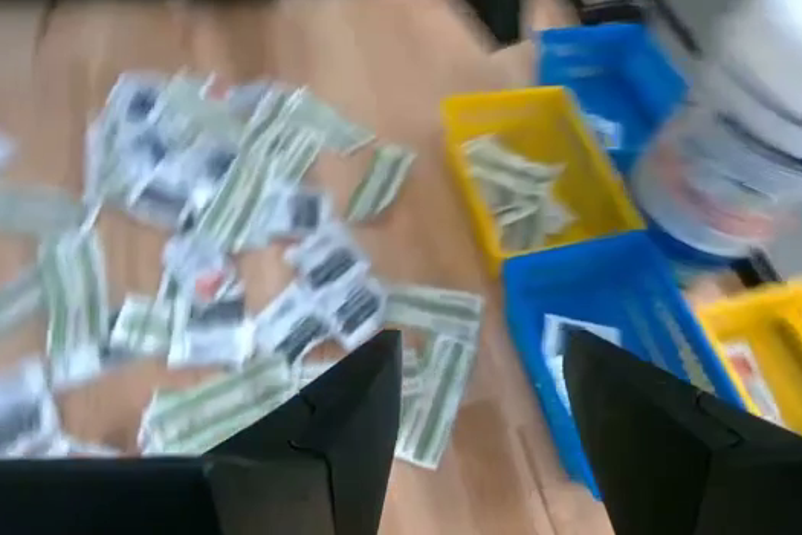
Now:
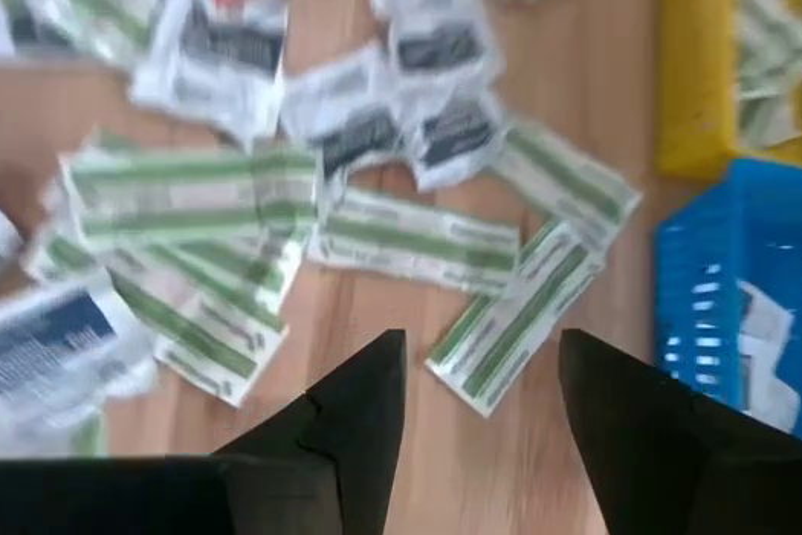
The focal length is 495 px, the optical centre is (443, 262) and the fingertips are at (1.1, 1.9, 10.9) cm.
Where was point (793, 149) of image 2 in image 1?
[574, 228]
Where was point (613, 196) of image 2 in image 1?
[466, 305]
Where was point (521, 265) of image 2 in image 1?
[424, 368]
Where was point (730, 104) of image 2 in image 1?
[492, 234]
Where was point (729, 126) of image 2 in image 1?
[495, 245]
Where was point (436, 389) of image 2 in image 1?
[398, 465]
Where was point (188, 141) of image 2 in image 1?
[206, 376]
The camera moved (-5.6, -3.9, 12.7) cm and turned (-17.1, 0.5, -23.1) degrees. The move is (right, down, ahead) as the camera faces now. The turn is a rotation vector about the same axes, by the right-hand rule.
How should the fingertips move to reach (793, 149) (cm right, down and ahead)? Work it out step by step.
In image 1: (574, 228)
Lens distortion: small
With the camera's turn undone = (574, 228) rotated by (17.1, -0.5, 23.1) degrees = (609, 134)
Parallax in x = 609 − 793 = -184 px
Pixels from centre = 609 − 443 = 166 px
Depth = (focal length × move right − pixels from centre × move ahead) ÷ parallax = (495 × (-5.6) − 166 × 12.7) ÷ (-184) = (-2772 − 2108.2) ÷ (-184) = -4880.2 ÷ (-184) = 26.5 cm
Right of the camera ≈ 19.0 cm
Down from the camera ≈ -6.1 cm
From the fingertips = (right, down, depth) − fingertips = (19.0, -6.1, 26.5) − (1.1, 1.9, 10.9) = (17.9, -8.0, 15.6) cm
Between the fingers? no
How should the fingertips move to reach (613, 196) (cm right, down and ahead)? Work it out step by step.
In image 1: (466, 305)
Lens distortion: small
With the camera's turn undone = (466, 305) rotated by (17.1, -0.5, 23.1) degrees = (473, 165)
Parallax in x = 473 − 613 = -140 px
Pixels from centre = 473 − 443 = 30 px
Depth = (focal length × move right − pixels from centre × move ahead) ÷ parallax = (495 × (-5.6) − 30 × 12.7) ÷ (-140) = (-2772 − 381) ÷ (-140) = -3153 ÷ (-140) = 22.5 cm
Right of the camera = (x − centre x) × depth ÷ focal length = (613 − 443) × 22.5 ÷ 495 = 7.7 cm
Down from the camera = (y − centre y) × depth ÷ focal length = (196 − 262) × 22.5 ÷ 495 = -3.0 cm
From the fingertips = (right, down, depth) − fingertips = (7.7, -3.0, 22.5) − (1.1, 1.9, 10.9) = (6.6, -4.9, 11.6) cm
Between the fingers? no
